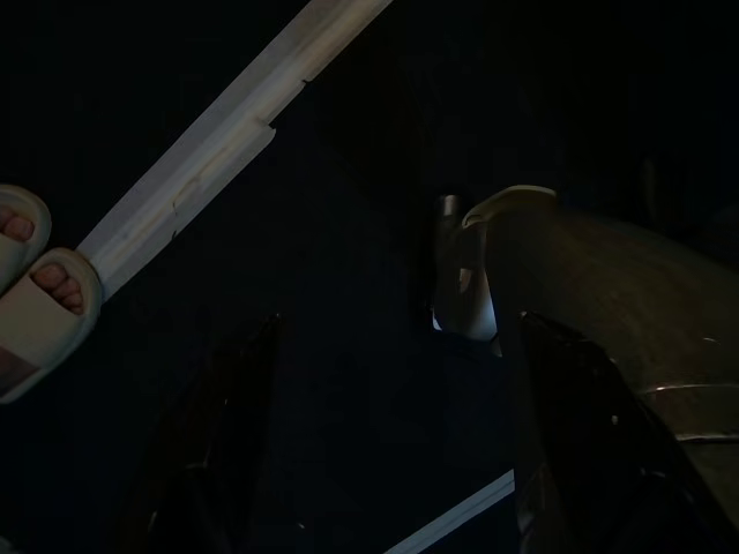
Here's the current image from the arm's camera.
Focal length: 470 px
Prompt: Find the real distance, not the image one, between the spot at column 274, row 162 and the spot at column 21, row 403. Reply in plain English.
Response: It's about 43 cm.

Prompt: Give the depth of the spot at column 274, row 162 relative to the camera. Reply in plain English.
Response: It's 55 cm away.

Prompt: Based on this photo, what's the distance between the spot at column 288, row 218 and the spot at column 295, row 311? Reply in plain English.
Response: 12 cm

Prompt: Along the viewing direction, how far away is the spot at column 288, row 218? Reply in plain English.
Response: Somewhere near 57 cm.

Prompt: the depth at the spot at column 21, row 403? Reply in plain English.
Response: It's 57 cm away.

